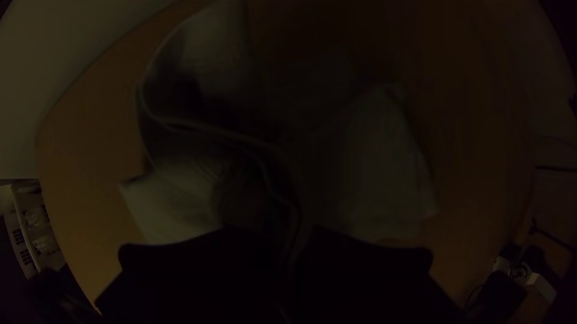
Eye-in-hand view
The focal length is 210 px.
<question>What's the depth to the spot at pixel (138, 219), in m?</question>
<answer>about 0.183 m</answer>
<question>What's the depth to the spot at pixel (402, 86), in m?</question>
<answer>about 0.202 m</answer>
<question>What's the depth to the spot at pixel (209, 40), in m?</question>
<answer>about 0.173 m</answer>
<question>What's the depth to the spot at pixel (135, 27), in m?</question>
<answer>about 0.210 m</answer>
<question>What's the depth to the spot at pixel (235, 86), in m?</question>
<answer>about 0.172 m</answer>
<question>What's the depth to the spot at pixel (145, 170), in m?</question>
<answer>about 0.217 m</answer>
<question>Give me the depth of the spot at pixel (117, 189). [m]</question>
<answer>about 0.220 m</answer>
